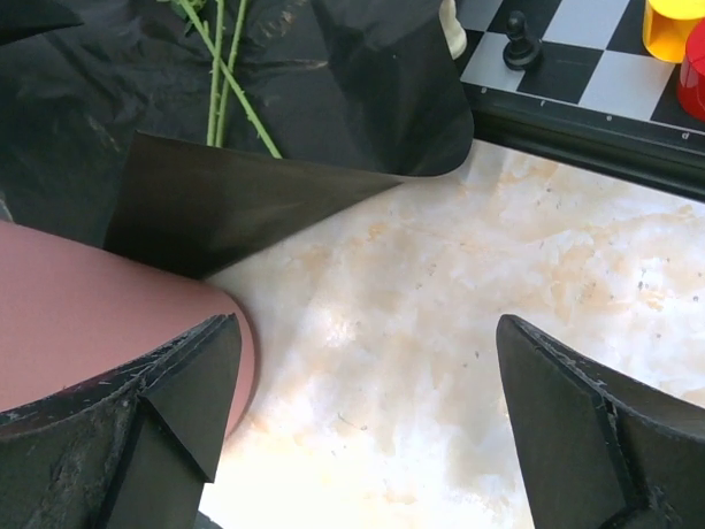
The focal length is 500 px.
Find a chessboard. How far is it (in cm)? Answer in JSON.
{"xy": [589, 112], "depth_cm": 25.7}
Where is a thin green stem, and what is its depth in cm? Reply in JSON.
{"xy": [223, 108], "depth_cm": 41.4}
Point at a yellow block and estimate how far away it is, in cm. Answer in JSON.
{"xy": [676, 16], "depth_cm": 22.1}
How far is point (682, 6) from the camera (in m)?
0.221
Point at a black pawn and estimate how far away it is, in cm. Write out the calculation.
Position in the image: (521, 52)
Edge pixels: (522, 13), (522, 69)
Size in the image = 69 − 13 = 56 px
Real size ≈ 3.0 cm
Distance = focal length × real size / size in the image = 500 × 3.0 / 56 = 26.8 cm
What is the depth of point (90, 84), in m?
0.508
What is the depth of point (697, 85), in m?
0.217
